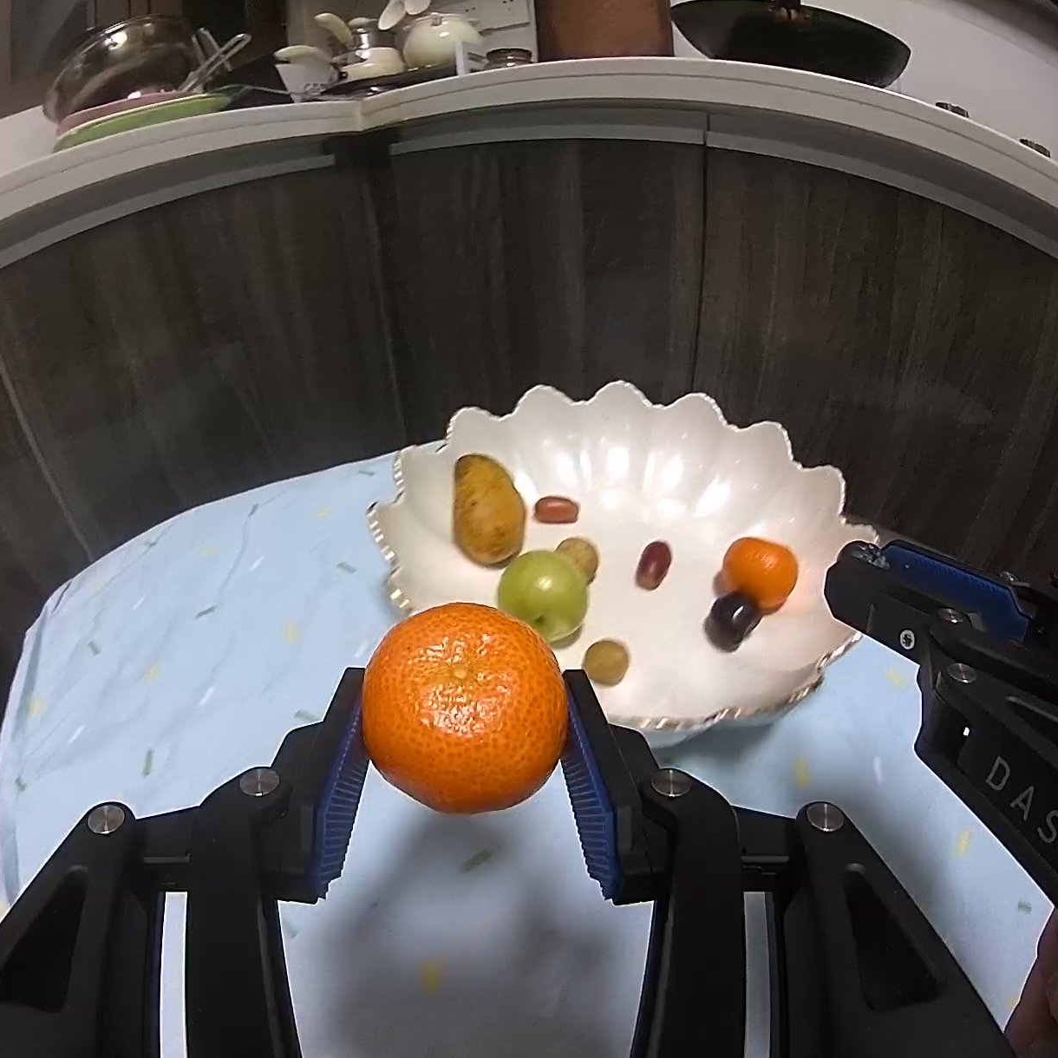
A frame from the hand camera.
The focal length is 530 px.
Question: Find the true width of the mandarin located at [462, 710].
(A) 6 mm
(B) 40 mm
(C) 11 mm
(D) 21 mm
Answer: B

